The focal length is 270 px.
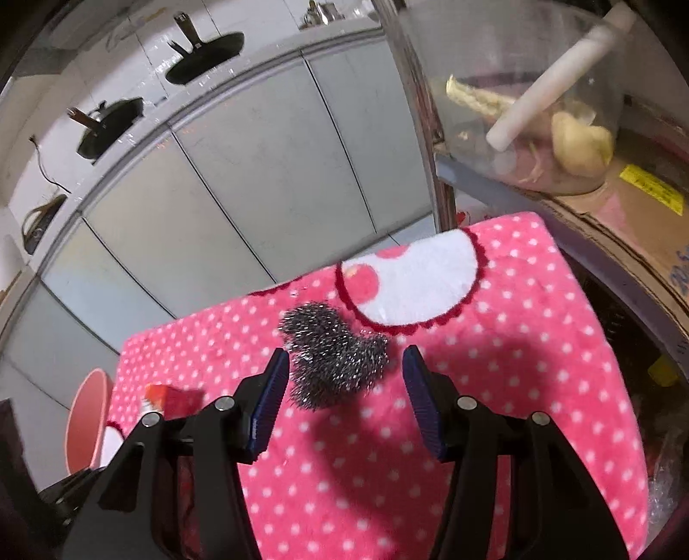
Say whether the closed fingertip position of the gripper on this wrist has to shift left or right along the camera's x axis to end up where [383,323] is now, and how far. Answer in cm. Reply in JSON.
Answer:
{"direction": "right", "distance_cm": 2.5}

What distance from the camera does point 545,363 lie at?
0.121 metres

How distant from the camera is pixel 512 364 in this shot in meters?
0.131

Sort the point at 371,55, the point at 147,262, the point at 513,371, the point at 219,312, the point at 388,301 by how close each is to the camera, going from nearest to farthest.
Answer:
the point at 513,371 → the point at 388,301 → the point at 219,312 → the point at 371,55 → the point at 147,262

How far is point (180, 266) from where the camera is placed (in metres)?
0.724

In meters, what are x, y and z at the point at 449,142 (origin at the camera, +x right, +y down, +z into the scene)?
(0.120, -0.163, 0.258)

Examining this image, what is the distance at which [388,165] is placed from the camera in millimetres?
790

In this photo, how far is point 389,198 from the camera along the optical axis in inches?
34.28

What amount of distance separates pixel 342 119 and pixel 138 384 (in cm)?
76.1

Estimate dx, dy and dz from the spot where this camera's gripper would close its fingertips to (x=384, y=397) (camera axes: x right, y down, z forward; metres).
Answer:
(0.023, 0.033, 0.022)

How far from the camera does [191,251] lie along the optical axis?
71.3 cm

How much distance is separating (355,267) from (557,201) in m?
0.182

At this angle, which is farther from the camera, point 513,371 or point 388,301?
point 388,301

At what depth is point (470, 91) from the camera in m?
0.209

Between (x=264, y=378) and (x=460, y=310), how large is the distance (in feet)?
0.436

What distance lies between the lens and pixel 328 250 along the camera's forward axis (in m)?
0.907

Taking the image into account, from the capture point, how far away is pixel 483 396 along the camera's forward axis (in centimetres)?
12.8

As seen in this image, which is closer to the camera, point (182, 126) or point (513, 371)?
point (513, 371)

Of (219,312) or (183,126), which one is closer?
(219,312)

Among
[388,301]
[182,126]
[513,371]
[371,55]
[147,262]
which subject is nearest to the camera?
[513,371]

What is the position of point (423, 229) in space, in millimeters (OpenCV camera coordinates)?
(290, -201, 950)

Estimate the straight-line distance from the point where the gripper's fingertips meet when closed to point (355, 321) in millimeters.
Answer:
63

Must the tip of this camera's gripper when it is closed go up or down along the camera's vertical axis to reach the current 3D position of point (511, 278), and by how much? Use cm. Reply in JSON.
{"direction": "up", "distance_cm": 4.0}

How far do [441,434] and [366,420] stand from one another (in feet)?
0.294

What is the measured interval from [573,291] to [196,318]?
1.107 ft

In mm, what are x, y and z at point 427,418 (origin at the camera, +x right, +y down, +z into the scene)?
(28, 46, 79)

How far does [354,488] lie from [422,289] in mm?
141
